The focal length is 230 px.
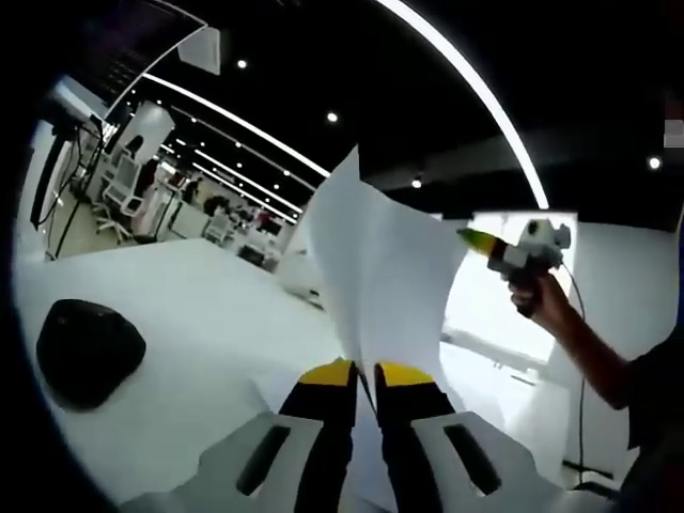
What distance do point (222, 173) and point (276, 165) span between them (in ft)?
5.266

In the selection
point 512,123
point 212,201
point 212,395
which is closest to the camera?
point 212,395

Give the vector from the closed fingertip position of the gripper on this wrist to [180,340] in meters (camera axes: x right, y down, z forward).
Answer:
(-0.167, 0.027, 0.025)

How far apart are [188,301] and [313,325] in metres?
0.313

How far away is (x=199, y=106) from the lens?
3.191 meters

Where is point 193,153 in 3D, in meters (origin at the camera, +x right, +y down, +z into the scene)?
(-4.567, -2.828, 4.390)

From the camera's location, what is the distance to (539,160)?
6.131 feet

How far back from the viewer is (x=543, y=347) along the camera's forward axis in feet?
5.303

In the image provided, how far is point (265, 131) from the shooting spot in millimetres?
3438

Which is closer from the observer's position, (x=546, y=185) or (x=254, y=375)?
(x=254, y=375)

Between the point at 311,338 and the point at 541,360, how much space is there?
7.968ft

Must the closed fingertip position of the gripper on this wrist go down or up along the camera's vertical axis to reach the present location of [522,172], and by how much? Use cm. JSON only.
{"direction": "up", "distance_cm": 114.7}

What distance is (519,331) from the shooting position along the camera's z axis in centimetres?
194.0

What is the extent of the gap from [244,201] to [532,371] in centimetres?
650.2

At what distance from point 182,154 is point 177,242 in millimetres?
6348

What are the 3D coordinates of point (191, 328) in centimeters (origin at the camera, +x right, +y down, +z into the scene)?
(-18.3, 7.7, 18.3)

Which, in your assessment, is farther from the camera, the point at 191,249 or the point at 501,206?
the point at 501,206

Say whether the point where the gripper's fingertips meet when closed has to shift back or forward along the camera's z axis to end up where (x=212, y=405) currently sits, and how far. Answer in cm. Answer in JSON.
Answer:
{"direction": "back", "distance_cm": 2.0}

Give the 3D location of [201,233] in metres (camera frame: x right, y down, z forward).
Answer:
(-3.793, -0.559, 4.346)

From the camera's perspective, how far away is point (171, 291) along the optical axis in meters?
0.224

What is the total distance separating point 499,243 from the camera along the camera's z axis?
0.248 meters

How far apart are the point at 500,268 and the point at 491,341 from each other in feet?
8.209

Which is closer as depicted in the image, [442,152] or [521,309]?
[521,309]

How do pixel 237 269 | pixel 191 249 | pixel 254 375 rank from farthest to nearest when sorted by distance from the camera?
pixel 237 269, pixel 191 249, pixel 254 375

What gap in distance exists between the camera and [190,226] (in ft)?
13.775

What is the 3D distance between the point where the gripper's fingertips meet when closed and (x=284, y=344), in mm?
221

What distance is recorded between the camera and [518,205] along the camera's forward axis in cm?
281.2
